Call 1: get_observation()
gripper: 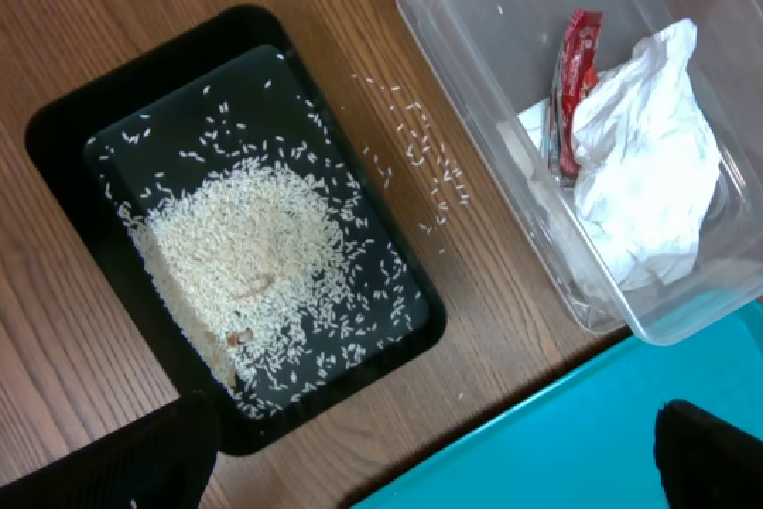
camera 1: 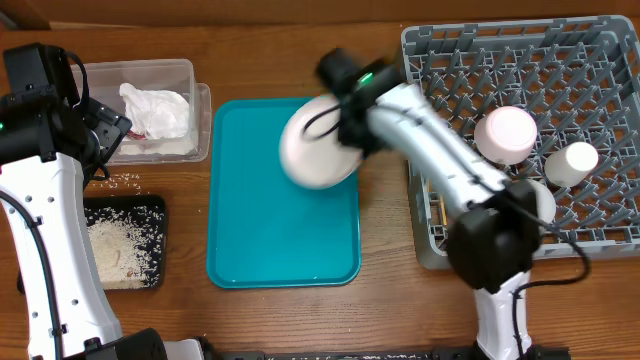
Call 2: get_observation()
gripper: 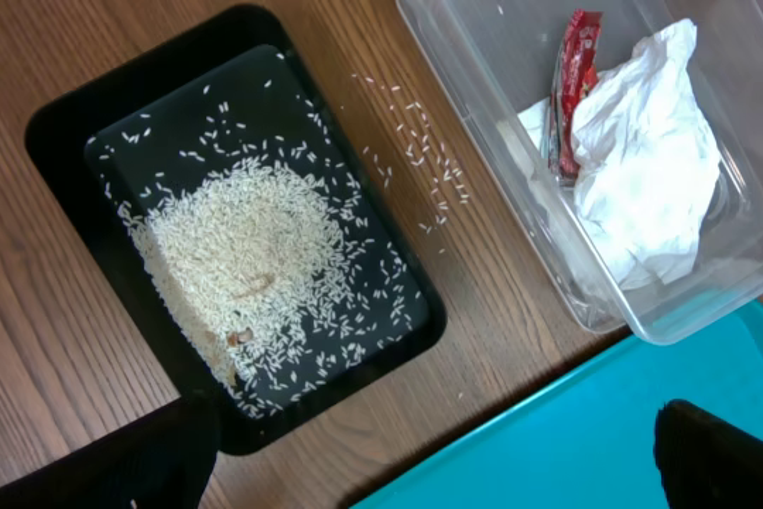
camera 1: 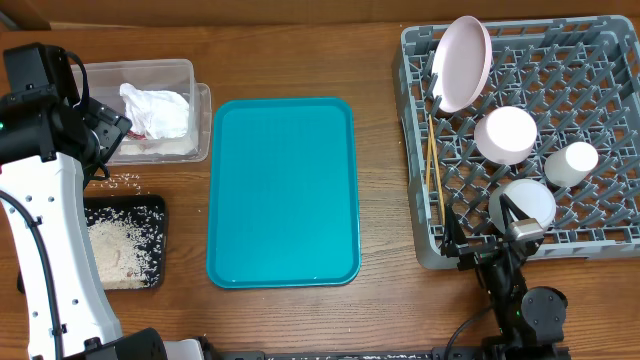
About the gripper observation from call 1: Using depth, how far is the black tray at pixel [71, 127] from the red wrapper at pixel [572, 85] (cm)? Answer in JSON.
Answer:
{"answer_cm": 36.4}
